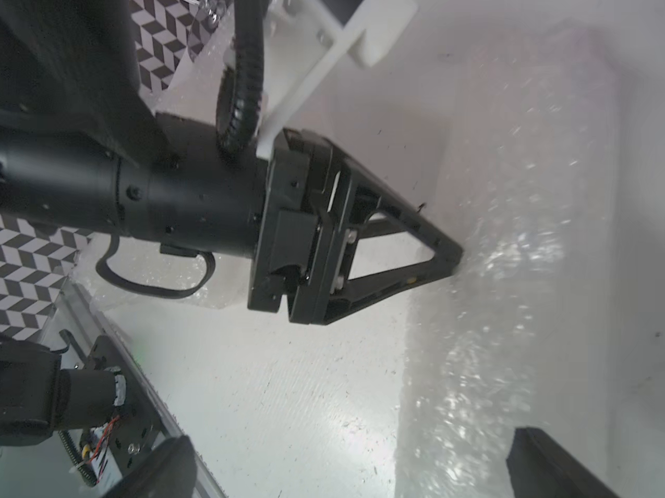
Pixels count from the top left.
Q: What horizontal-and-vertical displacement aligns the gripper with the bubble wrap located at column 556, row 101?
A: right: 134 mm, up: 70 mm
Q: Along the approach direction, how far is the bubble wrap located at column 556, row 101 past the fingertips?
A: roughly 155 mm
